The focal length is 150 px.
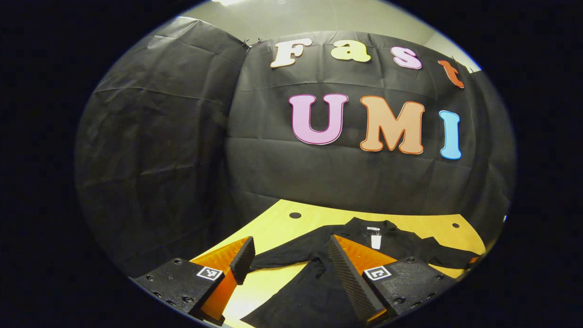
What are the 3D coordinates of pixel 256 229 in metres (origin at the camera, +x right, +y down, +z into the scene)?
(-0.119, 0.251, 0.448)

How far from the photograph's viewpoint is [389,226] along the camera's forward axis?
42.2cm

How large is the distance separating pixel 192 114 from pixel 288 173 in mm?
604

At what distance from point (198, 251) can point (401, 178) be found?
111.3cm

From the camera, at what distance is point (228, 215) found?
2.779ft

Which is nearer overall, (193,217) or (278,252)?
(278,252)

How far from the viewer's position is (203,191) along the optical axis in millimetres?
657

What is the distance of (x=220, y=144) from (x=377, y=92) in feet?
2.977

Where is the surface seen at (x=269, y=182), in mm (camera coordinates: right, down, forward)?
(-123, 118, 803)

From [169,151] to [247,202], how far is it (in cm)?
57.1

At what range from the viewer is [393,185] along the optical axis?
1.897 feet

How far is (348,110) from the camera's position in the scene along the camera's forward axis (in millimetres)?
618

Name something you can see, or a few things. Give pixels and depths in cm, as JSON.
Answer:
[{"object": "white neck label", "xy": [373, 228], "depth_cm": 44.5}, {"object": "black garment", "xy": [317, 278], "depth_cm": 23.6}]

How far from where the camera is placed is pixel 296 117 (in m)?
0.721

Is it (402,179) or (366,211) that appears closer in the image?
(402,179)

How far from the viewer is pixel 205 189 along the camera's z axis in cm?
66.6

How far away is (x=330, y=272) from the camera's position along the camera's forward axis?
0.253 meters

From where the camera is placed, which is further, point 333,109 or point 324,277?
point 333,109
